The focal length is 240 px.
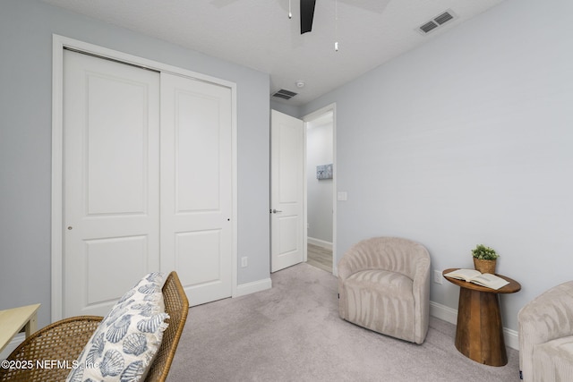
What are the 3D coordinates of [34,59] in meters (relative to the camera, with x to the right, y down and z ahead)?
(-1.96, -1.02, 1.86)

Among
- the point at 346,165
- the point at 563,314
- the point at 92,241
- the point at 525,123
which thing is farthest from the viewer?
the point at 346,165

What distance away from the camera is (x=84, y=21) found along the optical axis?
2031 millimetres

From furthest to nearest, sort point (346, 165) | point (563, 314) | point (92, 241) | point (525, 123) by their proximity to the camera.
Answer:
point (346, 165) → point (92, 241) → point (525, 123) → point (563, 314)

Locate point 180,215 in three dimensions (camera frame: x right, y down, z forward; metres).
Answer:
(-1.11, 0.25, 2.49)

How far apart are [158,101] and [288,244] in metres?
2.60

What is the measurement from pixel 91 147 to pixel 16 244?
0.90 m

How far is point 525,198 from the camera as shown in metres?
1.77

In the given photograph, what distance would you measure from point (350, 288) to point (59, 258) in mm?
2436

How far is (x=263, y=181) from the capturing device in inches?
118

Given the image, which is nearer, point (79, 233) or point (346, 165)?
point (79, 233)

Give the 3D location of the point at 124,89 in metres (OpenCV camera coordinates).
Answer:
(-1.52, -0.94, 2.22)

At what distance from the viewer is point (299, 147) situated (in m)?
3.93

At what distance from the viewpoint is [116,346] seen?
0.73m

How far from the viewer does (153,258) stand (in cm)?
236

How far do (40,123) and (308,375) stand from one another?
2721 mm

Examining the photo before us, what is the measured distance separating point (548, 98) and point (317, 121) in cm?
372

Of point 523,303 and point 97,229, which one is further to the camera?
point 97,229

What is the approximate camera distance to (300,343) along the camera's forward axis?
1.88 meters

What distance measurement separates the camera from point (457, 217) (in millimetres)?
2154

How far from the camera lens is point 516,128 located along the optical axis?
5.97ft

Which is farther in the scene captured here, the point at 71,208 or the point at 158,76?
the point at 158,76

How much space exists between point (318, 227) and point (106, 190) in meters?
4.02
